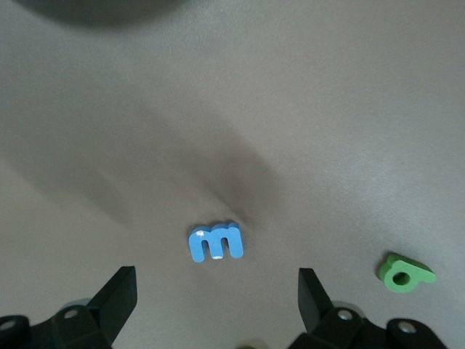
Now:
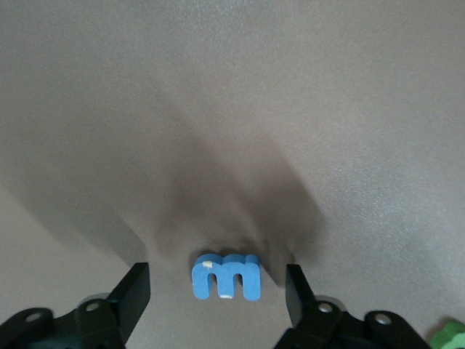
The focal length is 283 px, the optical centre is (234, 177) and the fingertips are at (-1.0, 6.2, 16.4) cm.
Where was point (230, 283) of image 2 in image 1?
[219, 246]
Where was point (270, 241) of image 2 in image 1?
[245, 210]
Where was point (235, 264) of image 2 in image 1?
[221, 229]
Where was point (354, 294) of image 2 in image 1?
[315, 243]
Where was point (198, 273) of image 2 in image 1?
[194, 241]
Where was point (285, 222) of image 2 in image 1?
[254, 193]
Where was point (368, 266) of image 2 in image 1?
[322, 219]
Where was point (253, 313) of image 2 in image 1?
[241, 269]
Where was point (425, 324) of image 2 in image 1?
[373, 260]
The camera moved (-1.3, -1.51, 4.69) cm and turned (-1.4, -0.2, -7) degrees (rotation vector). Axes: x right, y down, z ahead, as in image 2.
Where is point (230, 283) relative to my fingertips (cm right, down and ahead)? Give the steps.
In image 1: (219, 246)
Lens distortion: small
Corrected for the turn = (219, 246) rotated by (1.4, 0.2, 7) degrees = (212, 236)
Disparity in y = 236 - 283 = -47 px
Pixels from centre = 236 - 177 = 59 px
Depth = (focal length · move down - pixels from centre · move ahead) / disparity = (283 · (-1.51) - 59 · 4.69) / (-47) = (-427.33 - 276.71) / (-47) = -704.04 / (-47) = 15.0 cm
Right of the camera = (x - centre x) · depth / focal length = (230 - 234) · 15.0 / 283 = -0.2 cm
Down from the camera = (y - centre y) · depth / focal length = (283 - 177) · 15.0 / 283 = 5.6 cm
From the fingertips = (right, down, depth) - fingertips = (-0.2, 5.6, 15.0) - (-1.0, 6.2, 16.4) = (0.8, -0.6, -1.4) cm
If I closed now, would that point be between the fingertips? yes
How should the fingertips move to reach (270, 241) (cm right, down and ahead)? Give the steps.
In image 1: (245, 210)
Lens distortion: small
Corrected for the turn = (245, 210) rotated by (1.4, 0.2, 7) degrees = (242, 204)
Disparity in y = 204 - 241 = -37 px
Pixels from centre = 204 - 177 = 27 px
Depth = (focal length · move down - pixels from centre · move ahead) / disparity = (283 · (-1.51) - 27 · 4.69) / (-37) = (-427.33 - 126.63) / (-37) = -553.96 / (-37) = 15.0 cm
Right of the camera = (x - centre x) · depth / focal length = (270 - 234) · 15.0 / 283 = 1.9 cm
Down from the camera = (y - centre y) · depth / focal length = (241 - 177) · 15.0 / 283 = 3.4 cm
From the fingertips = (right, down, depth) - fingertips = (1.9, 3.4, 15.0) - (-1.0, 6.2, 16.4) = (2.9, -2.8, -1.4) cm
If I closed now, would that point be between the fingertips? no
